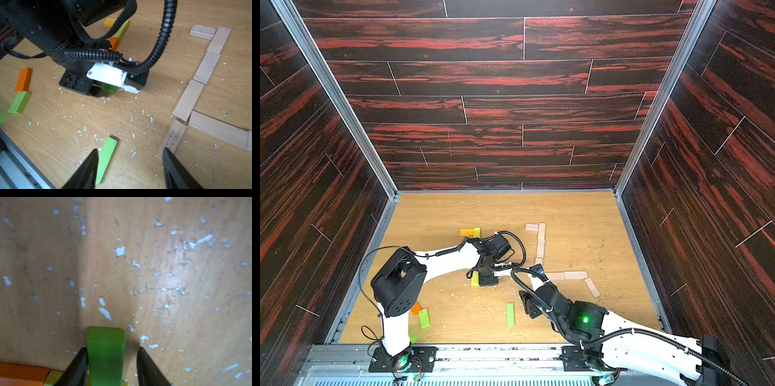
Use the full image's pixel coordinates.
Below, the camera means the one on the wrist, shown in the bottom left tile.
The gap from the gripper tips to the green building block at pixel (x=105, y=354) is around 0.5 in.
